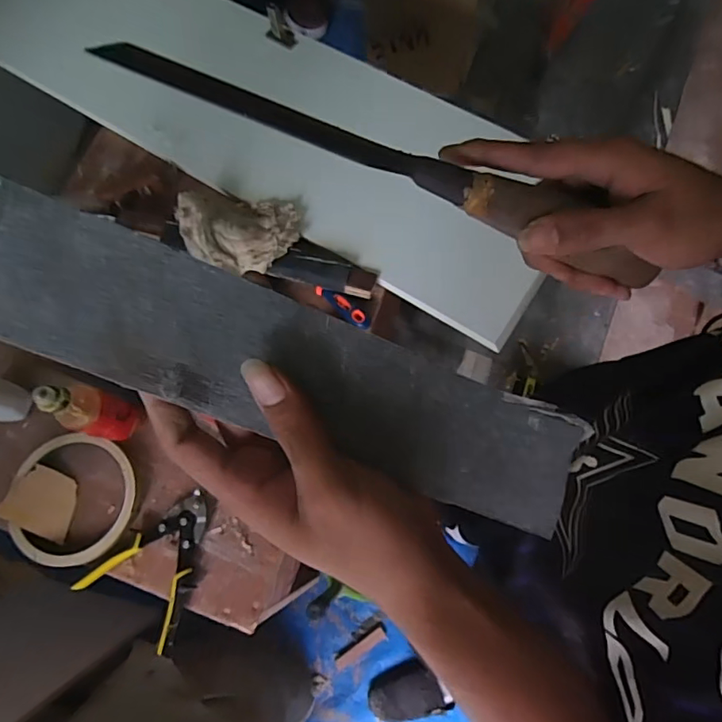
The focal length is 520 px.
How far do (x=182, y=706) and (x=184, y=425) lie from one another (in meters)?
0.898

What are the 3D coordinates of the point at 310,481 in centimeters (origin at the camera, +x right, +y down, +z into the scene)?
(-2.3, 5.4, 23.2)

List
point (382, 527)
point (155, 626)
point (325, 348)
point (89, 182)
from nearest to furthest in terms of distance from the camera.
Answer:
point (382, 527)
point (325, 348)
point (89, 182)
point (155, 626)

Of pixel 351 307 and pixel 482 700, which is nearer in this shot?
pixel 482 700

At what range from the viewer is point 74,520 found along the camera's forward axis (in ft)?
2.353

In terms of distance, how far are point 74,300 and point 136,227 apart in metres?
0.647

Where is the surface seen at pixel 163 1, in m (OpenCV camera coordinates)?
(-0.364, -0.663, 0.954)

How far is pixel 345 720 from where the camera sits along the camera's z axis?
122.0 cm

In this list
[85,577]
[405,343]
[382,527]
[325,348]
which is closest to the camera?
[382,527]

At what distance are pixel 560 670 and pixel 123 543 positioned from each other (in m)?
0.597

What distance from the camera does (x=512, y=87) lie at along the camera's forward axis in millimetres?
1815

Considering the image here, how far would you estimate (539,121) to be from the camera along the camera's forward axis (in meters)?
1.807

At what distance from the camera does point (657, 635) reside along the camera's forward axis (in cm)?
24.0

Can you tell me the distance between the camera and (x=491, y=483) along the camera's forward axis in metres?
0.285

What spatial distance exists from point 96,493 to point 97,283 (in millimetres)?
600

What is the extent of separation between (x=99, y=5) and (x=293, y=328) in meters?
1.049

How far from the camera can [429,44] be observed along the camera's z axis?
1676 millimetres

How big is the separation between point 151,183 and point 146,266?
0.724 metres

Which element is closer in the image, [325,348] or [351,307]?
[325,348]

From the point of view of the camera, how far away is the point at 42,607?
44.56 inches

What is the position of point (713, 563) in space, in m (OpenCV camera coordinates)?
(0.164, 0.094, 0.241)

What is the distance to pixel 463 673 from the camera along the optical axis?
0.869 ft

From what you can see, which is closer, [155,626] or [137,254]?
[137,254]
